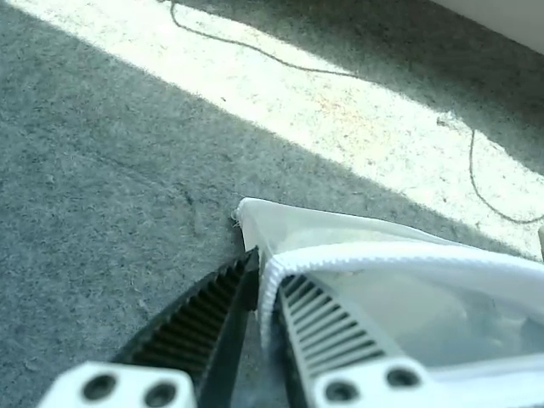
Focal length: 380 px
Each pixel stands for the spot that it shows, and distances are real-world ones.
Euclidean distance the point at x=380, y=127 to the point at x=66, y=39	28.5cm
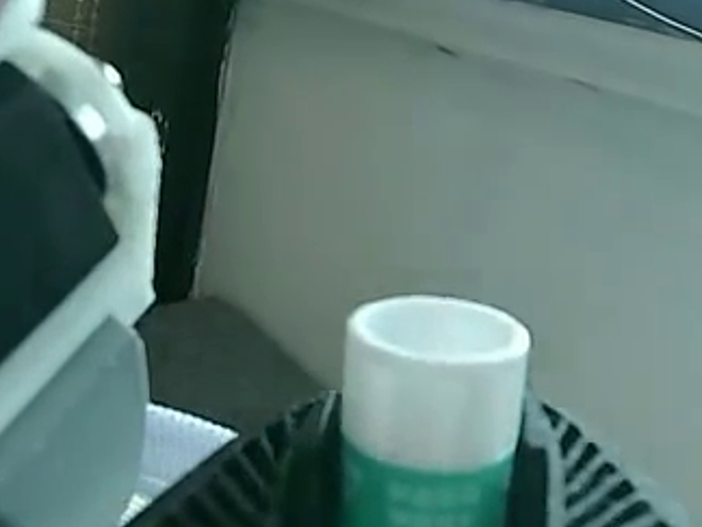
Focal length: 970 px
Euclidean distance the point at x=228, y=137 to the point at x=18, y=135	56.8cm
